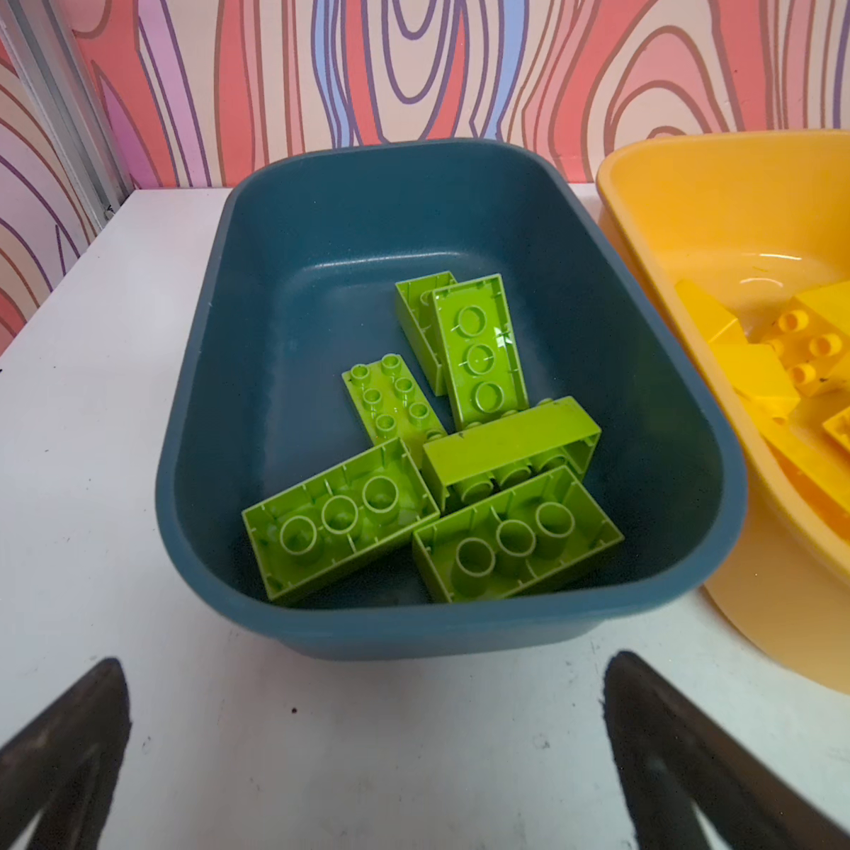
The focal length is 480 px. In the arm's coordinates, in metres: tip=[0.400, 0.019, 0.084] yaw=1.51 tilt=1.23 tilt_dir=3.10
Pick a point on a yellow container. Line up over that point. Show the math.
Yellow container: pixel (763, 217)
Where the gripper would land: (368, 767)
Gap right in the image ~ 0.229 m
Gap up in the image ~ 0.228 m
Image right, in the arm's axes = (cos(yaw), sin(yaw)) = (cos(1.51), sin(1.51)) = (0.061, 0.998)
Image up, in the arm's axes = (-sin(yaw), cos(yaw)) = (-0.998, 0.061)
Move = gap right * image right + gap up * image up = 0.229 * (0.061, 0.998) + 0.228 * (-0.998, 0.061) = (-0.214, 0.242) m
New position = tip + move = (0.400, 0.019) + (-0.214, 0.242) = (0.186, 0.261) m
Distance to move = sqrt((-0.214)**2 + 0.242**2) = 0.323 m
Already lined up (within 0.02 m)? 0.323 >= 0.02, so no
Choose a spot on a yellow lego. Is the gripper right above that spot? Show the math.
Yellow lego: pixel (844, 329)
Where the gripper would land: (368, 767)
Gap right in the image ~ 0.206 m
Gap up in the image ~ 0.134 m
Image right, in the arm's axes = (cos(yaw), sin(yaw)) = (cos(1.51), sin(1.51)) = (0.061, 0.998)
Image up, in the arm's axes = (-sin(yaw), cos(yaw)) = (-0.998, 0.061)
Move = gap right * image right + gap up * image up = 0.206 * (0.061, 0.998) + 0.134 * (-0.998, 0.061) = (-0.121, 0.214) m
New position = tip + move = (0.400, 0.019) + (-0.121, 0.214) = (0.279, 0.233) m
Distance to move = sqrt((-0.121)**2 + 0.214**2) = 0.246 m
Lined up (within 0.02 m)? 0.246 >= 0.02, so no
